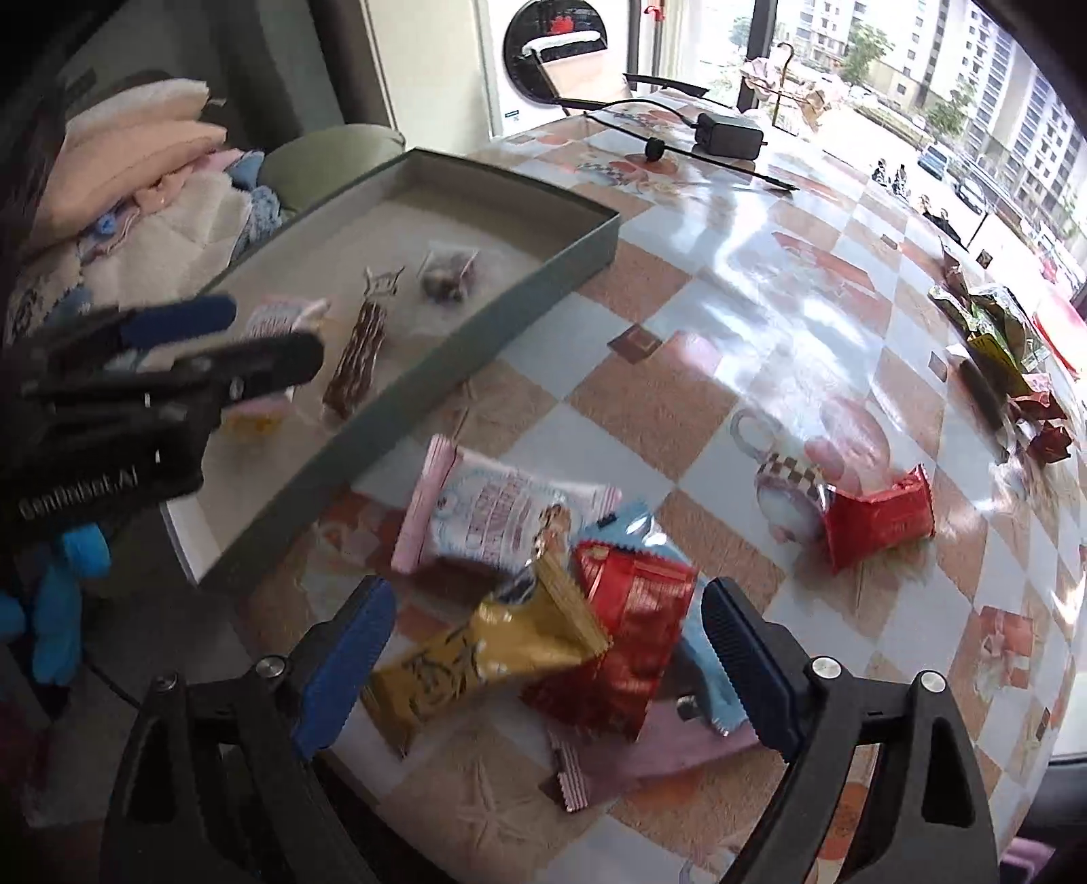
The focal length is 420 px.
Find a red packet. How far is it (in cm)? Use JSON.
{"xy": [639, 593], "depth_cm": 13.7}
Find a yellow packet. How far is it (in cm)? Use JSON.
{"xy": [534, 627], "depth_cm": 13.1}
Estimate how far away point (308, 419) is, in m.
0.190
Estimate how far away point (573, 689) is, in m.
0.124
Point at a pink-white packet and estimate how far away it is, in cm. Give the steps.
Pixel: (473, 508)
Edges: (411, 501), (568, 548)
Size in pixels = sqrt((568 - 411)^2 + (548 - 501)^2) = 164 px
Actual size: about 6.3 cm
Depth = focal length * actual size / size in pixels = 420 * 6.3 / 164 = 16.1 cm
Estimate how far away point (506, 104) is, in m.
1.025
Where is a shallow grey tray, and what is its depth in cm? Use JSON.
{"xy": [545, 237], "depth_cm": 24.4}
